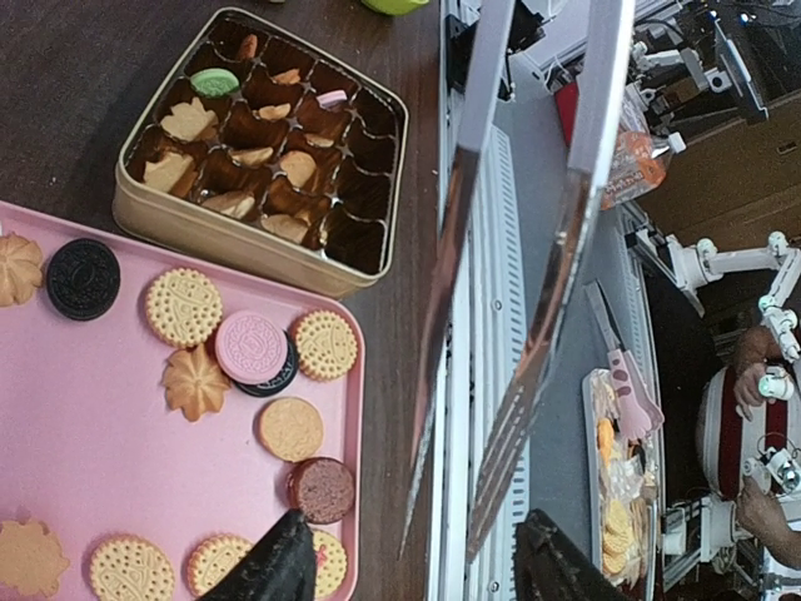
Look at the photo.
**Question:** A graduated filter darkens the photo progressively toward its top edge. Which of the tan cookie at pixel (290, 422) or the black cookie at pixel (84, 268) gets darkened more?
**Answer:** The black cookie

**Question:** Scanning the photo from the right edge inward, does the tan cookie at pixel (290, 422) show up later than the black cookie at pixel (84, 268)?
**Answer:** No

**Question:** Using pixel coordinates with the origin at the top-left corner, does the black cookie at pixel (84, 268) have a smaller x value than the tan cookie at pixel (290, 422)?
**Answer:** Yes

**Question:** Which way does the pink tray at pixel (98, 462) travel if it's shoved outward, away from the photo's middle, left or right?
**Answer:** Left

